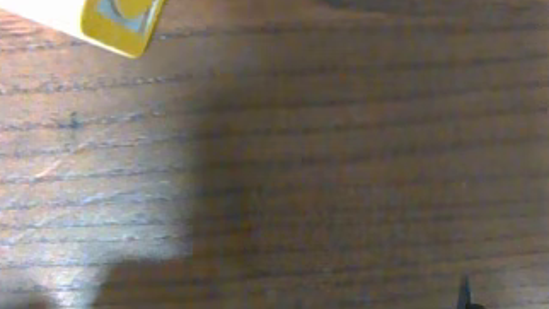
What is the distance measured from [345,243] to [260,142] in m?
0.025

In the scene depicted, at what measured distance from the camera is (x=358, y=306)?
0.351 ft

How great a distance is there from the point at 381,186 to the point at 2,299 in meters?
0.075

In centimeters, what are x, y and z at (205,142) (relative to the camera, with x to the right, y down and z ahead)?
(-1.3, -0.2, 10.8)

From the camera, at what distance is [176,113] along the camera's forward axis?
4.27 inches

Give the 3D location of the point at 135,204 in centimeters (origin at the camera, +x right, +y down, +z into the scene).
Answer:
(-2.6, 0.9, 11.0)

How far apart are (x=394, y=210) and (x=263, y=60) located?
0.126ft

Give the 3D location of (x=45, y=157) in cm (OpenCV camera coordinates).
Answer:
(-4.2, 0.1, 11.1)

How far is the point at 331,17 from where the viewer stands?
10.5 centimetres

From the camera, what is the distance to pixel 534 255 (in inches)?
4.09

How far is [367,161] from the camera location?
0.348 ft

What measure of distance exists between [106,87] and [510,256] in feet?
0.278

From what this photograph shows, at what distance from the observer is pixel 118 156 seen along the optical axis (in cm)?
11.0

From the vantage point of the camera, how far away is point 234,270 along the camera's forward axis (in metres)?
0.109

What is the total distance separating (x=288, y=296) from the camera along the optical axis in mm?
108

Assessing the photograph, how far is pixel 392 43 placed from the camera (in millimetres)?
105

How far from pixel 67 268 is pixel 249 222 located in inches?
1.40

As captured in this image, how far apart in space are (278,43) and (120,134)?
0.113ft
